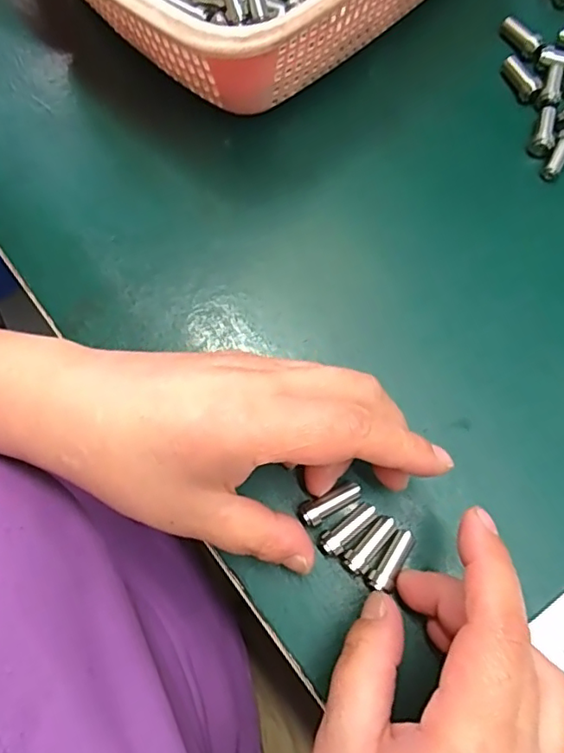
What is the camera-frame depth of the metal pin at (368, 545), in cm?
23.5
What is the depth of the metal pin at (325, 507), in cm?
23.8
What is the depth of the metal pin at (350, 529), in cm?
23.5
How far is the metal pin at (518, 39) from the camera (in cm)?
31.1
